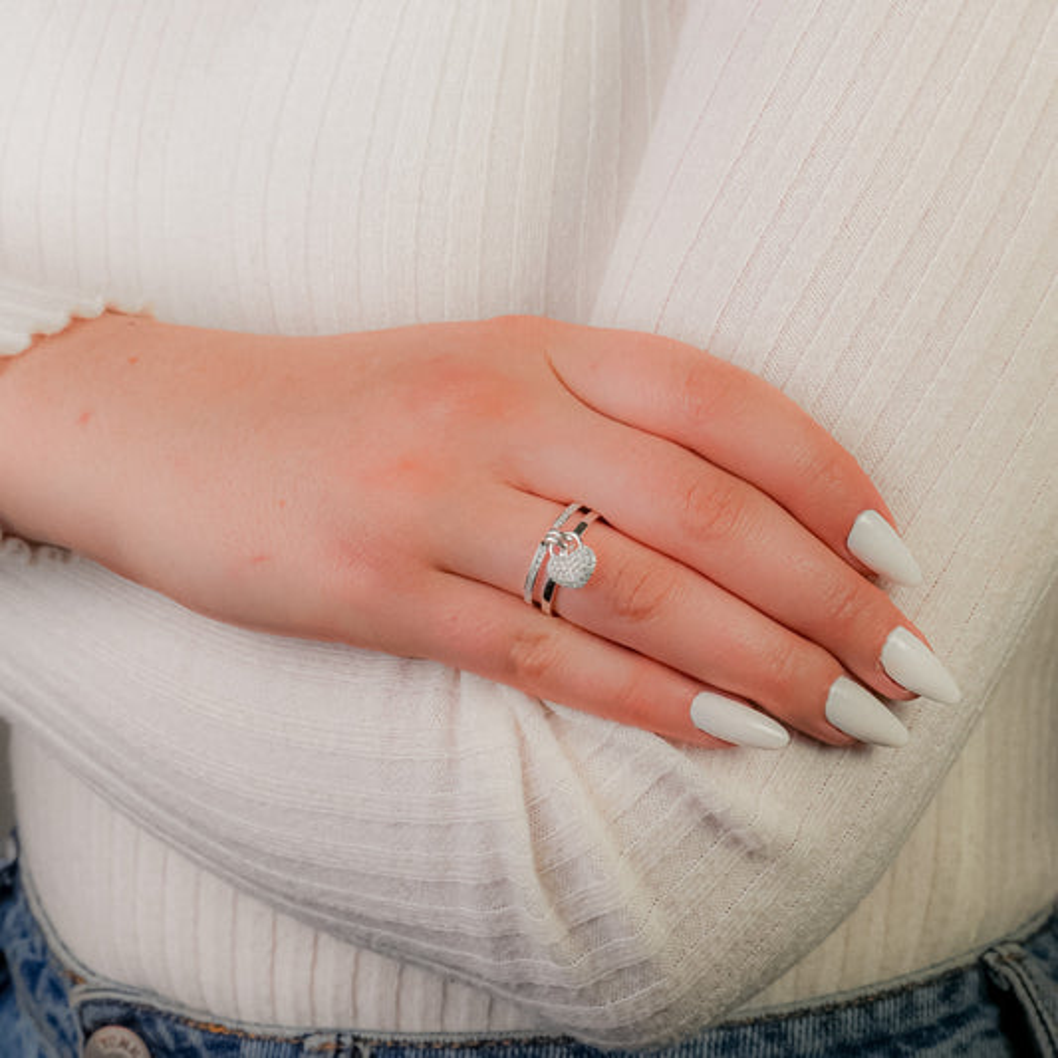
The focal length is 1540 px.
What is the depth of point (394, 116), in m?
0.32
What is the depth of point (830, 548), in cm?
26.8
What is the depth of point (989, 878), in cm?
33.6
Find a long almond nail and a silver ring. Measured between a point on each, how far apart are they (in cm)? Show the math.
Long almond nail: pixel (737, 723), depth: about 26.7 cm
Silver ring: pixel (562, 558), depth: about 26.4 cm
Difference in the image plane: about 4.2 cm
Depth difference = 26.7 - 26.4 = 0.3 cm
Total distance = sqrt(difference in the image plane^2 + depth difference^2) = sqrt(4.2^2 + 0.3^2) = 4.2 cm
